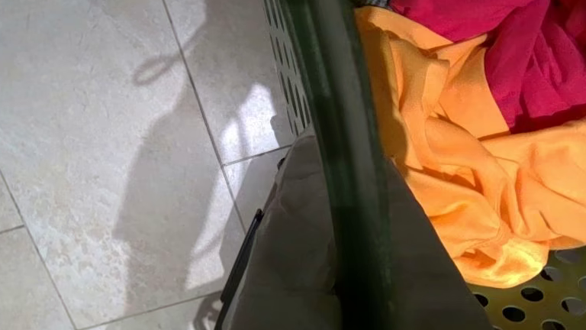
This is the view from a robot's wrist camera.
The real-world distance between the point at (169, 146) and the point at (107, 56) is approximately 0.17 metres.
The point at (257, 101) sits 0.82 metres from the camera.
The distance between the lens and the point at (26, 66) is 0.81 metres.
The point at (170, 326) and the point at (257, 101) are 0.44 metres apart.
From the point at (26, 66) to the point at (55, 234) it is 0.29 metres.
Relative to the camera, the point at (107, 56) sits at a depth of 0.81 metres.
